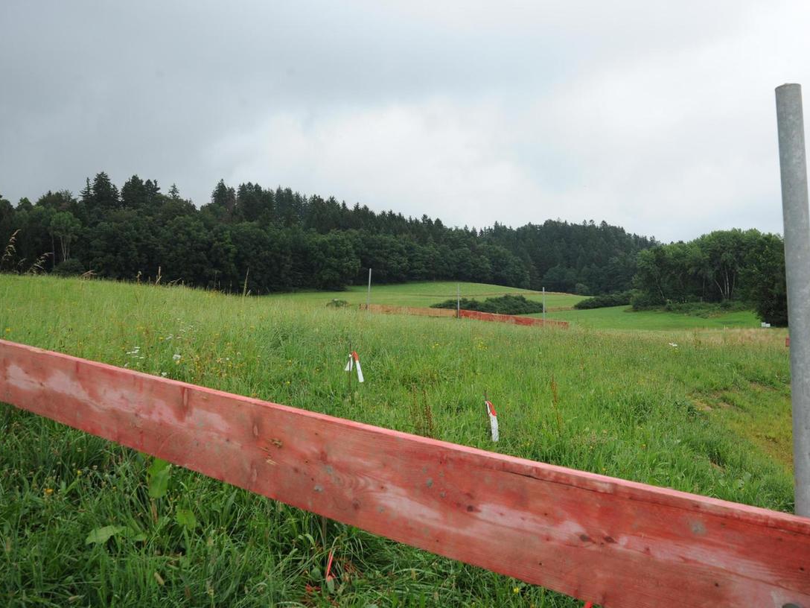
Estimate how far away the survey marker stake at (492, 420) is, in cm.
421.5
